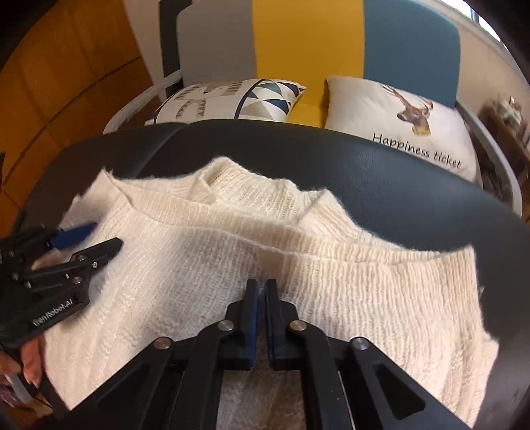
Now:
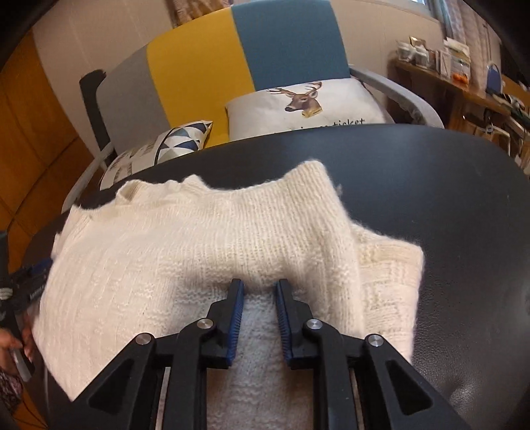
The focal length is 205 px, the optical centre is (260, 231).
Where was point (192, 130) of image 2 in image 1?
[285, 89]
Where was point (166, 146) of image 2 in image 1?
[254, 95]
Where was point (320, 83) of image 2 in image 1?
[431, 103]
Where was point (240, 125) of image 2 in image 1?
[345, 108]
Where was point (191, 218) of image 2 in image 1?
[371, 250]
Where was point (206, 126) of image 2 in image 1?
[299, 90]
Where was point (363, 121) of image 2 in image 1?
[459, 164]
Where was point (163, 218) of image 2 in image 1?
[325, 229]
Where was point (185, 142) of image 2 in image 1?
[277, 99]
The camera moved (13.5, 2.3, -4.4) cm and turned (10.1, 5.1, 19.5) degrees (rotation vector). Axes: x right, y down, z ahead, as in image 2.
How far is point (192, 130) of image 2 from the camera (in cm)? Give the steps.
Match in image 1: (285, 89)
Lens distortion: too large to triangulate
Depth by eye ≈ 63.6 cm
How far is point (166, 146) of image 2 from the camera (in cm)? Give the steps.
Match in image 1: (254, 95)
Lens distortion: too large to triangulate
Depth by eye ≈ 57.6 cm
